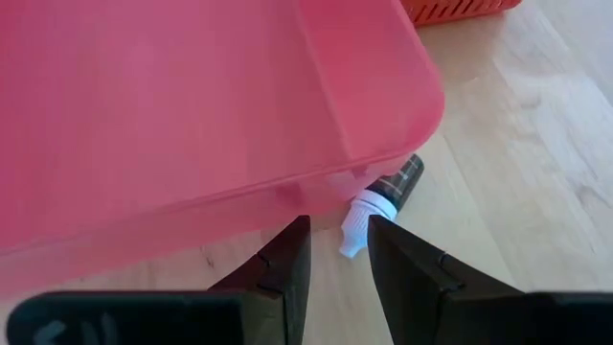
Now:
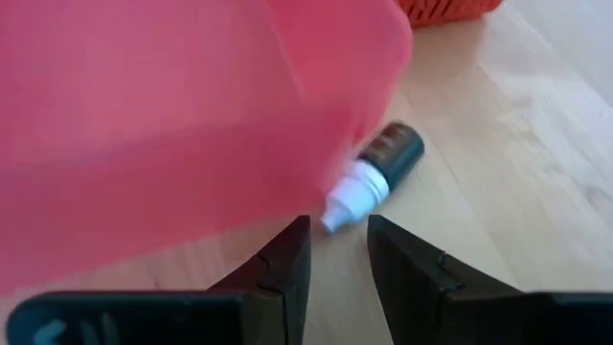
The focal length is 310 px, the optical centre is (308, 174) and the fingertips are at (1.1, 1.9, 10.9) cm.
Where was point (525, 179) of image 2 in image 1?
[525, 178]
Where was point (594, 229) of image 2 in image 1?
[580, 224]
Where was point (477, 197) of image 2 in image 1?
[481, 194]
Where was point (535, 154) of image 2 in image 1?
[537, 155]
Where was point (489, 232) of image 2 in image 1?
[489, 226]
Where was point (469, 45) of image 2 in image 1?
[487, 42]
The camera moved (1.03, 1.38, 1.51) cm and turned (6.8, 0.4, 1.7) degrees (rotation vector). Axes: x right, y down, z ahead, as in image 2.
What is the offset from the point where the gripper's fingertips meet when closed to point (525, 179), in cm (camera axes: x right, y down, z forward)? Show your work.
Same point in image 1: (525, 178)
Lens distortion: small
With the camera's turn undone = (525, 178) rotated by (-6.8, -0.4, -1.7) degrees = (524, 208)
Parallax in y = 208 - 179 = 29 px
Pixels from centre = 208 - 174 = 34 px
Depth = (focal length * move down - pixels from centre * move ahead) / parallax = (310 * 1.38 - 34 * 1.51) / 29 = (427.8 - 51.34) / 29 = 376.46 / 29 = 13.0 cm
Right of the camera = (x - centre x) * depth / focal length = (525 - 308) * 13.0 / 310 = 9.1 cm
Down from the camera = (y - centre y) * depth / focal length = (179 - 174) * 13.0 / 310 = 0.2 cm
Offset = (right, down, depth) - fingertips = (9.1, 0.2, 13.0) - (1.1, 1.9, 10.9) = (8.0, -1.7, 2.1) cm
If I closed now, would that point be between the fingertips? no
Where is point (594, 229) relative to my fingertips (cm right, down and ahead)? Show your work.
Same point in image 1: (580, 224)
Lens distortion: small
With the camera's turn undone = (580, 224) rotated by (-6.8, -0.4, -1.7) degrees = (585, 254)
Parallax in y = 254 - 229 = 25 px
Pixels from centre = 254 - 174 = 80 px
Depth = (focal length * move down - pixels from centre * move ahead) / parallax = (310 * 1.38 - 80 * 1.51) / 25 = (427.8 - 120.8) / 25 = 307 / 25 = 12.3 cm
Right of the camera ~ 11.5 cm
Down from the camera ~ 2.2 cm
Offset = (right, down, depth) - fingertips = (11.5, 2.2, 12.3) - (1.1, 1.9, 10.9) = (10.4, 0.3, 1.4) cm
If I closed now, would that point be between the fingertips? no
